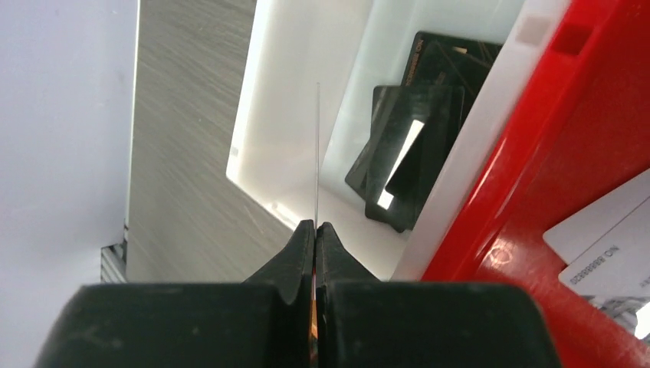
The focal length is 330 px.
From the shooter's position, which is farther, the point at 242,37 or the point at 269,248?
the point at 269,248

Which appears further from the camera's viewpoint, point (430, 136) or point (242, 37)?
point (242, 37)

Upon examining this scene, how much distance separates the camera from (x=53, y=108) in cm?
44.1

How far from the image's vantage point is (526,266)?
0.17 m

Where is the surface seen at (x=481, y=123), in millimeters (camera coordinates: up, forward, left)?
(20, 102, -50)

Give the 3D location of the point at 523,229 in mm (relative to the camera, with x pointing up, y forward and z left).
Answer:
(-21, 164, -101)

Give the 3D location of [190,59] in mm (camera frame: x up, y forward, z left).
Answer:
(127, 327, 129)

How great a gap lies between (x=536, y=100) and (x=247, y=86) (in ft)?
0.42

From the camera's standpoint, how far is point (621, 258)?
141 mm

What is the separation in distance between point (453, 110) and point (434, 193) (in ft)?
0.26

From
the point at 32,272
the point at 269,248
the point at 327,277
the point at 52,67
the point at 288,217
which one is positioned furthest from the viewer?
the point at 32,272

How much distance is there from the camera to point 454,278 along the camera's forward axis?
11.4cm

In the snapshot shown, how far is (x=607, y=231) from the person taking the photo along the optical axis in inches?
5.61

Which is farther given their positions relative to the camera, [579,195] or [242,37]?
[242,37]

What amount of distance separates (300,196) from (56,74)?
415 mm

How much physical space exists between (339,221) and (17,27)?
1.461 ft

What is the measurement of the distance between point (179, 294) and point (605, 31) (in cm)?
11.1

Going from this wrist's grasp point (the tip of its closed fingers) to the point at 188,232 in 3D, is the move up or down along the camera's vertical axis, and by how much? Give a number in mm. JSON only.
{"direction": "down", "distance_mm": 35}

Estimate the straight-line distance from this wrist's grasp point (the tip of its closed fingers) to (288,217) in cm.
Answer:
6.7

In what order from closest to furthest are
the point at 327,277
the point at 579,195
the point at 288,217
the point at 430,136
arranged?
1. the point at 327,277
2. the point at 579,195
3. the point at 430,136
4. the point at 288,217

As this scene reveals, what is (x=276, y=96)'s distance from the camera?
0.598ft

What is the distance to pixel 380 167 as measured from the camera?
210mm

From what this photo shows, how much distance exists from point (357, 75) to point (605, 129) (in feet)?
0.43

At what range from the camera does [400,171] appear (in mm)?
201

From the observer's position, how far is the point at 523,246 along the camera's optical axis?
0.17 m

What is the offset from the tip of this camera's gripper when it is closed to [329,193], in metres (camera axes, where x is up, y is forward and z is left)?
(0.014, 0.090, -0.010)

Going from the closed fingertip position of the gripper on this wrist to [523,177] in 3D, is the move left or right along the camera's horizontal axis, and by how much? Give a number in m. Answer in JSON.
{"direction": "right", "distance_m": 0.062}
